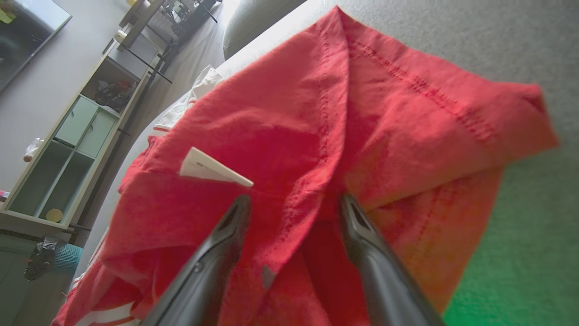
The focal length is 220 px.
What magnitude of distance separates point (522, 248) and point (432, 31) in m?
0.124

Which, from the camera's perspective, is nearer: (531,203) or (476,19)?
(531,203)

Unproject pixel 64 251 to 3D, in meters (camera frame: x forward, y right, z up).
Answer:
(1.310, -1.396, -0.554)

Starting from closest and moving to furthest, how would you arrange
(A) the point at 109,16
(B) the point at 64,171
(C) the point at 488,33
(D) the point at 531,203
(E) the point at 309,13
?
(D) the point at 531,203
(C) the point at 488,33
(E) the point at 309,13
(B) the point at 64,171
(A) the point at 109,16

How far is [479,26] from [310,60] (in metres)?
0.095

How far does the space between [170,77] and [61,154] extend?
1.040 metres

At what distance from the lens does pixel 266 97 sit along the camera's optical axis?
0.139 m

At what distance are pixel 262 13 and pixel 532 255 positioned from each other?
0.531 m

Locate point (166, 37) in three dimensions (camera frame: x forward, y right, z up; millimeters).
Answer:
(2359, -1326, 1337)

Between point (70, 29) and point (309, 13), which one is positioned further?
point (70, 29)

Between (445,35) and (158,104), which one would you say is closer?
(445,35)

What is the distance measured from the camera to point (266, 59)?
0.142 meters

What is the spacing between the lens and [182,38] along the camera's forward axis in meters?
2.304

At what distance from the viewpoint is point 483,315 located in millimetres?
76

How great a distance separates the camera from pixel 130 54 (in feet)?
6.474

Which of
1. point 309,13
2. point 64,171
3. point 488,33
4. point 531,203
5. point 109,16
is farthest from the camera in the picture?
point 109,16

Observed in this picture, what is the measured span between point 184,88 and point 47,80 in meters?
1.100

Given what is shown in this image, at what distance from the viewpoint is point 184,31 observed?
2.257m

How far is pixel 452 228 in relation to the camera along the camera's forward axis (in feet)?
0.294

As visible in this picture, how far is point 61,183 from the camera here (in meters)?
1.519

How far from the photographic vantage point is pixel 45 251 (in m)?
1.234

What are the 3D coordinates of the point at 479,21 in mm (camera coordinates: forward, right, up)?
(118, 104, 77)

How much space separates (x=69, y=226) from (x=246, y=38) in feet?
5.929
